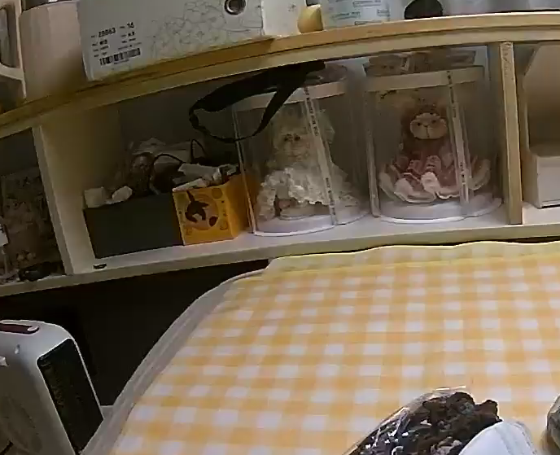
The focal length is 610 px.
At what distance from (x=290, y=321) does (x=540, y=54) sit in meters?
0.50

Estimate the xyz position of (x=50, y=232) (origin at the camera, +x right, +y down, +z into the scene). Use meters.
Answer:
(-0.429, -0.007, 1.077)

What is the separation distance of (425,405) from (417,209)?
1.581 feet

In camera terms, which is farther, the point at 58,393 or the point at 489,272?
the point at 58,393

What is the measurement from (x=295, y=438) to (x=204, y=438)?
79mm

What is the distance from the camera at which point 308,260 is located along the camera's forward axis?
0.84 m

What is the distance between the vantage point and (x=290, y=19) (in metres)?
0.86

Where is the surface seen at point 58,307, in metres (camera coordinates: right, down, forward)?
(-0.397, 0.123, 1.024)

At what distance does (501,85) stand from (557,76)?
0.14m

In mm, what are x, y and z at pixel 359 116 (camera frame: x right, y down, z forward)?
(116, -171, 922)

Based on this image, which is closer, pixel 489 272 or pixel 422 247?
pixel 489 272

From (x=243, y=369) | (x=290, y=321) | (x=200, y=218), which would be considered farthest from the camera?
(x=200, y=218)

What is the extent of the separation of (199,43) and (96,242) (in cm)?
41.3

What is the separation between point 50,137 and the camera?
36.54 inches

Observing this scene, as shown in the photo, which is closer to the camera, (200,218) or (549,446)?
(549,446)

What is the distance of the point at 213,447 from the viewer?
47.8cm

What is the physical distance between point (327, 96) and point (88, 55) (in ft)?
1.16

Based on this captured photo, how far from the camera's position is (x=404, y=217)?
88.0 centimetres

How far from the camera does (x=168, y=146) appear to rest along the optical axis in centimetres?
106.0

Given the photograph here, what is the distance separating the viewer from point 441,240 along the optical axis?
81.4 centimetres

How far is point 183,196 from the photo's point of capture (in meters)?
0.96

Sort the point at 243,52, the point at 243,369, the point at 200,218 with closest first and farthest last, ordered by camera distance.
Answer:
the point at 243,369 → the point at 243,52 → the point at 200,218

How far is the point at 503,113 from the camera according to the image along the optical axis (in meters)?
0.76
